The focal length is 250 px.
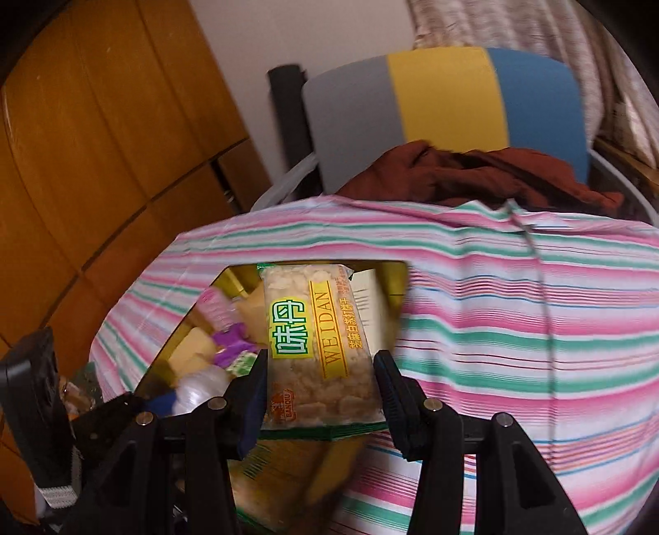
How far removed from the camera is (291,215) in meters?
0.519

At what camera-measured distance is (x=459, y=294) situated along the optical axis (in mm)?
259

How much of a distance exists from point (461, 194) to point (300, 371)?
0.489 metres

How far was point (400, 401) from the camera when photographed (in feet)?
0.263

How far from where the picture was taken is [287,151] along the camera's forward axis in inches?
42.25

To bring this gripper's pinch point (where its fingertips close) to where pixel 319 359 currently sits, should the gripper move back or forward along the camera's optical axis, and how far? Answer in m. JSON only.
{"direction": "back", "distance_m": 0.023}

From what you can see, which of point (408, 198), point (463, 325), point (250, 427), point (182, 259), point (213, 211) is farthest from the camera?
point (213, 211)

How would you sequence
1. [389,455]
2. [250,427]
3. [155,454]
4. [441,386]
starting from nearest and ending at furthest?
[155,454] → [250,427] → [389,455] → [441,386]

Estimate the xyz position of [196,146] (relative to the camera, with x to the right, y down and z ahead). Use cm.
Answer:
(-59.4, -65.8, 93.6)

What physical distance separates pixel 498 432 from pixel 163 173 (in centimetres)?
116.8

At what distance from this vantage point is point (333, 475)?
162 millimetres

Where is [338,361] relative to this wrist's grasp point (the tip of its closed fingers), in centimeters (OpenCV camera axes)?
(0.5, -0.4, -2.2)

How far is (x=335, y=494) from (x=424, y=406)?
14.5 centimetres

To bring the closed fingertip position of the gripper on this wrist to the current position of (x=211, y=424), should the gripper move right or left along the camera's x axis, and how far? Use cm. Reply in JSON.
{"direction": "left", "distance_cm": 3.6}

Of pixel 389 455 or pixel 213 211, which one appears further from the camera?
pixel 213 211

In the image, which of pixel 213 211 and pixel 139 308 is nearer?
pixel 139 308

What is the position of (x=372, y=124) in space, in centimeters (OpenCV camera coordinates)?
(17.8, -59.2, 77.2)

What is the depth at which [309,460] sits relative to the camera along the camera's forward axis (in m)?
0.162

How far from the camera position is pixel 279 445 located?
16.9cm

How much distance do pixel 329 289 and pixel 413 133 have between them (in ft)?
2.834

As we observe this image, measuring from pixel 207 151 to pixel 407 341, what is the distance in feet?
4.033

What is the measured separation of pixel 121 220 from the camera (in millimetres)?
680

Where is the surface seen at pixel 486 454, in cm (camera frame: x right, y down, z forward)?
(5.2, 5.3, 5.5)

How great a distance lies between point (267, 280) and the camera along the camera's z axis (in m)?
0.135

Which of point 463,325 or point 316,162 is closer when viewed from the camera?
point 463,325

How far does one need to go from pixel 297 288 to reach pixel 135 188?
99.1 centimetres

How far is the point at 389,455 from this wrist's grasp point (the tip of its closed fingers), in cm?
11.3
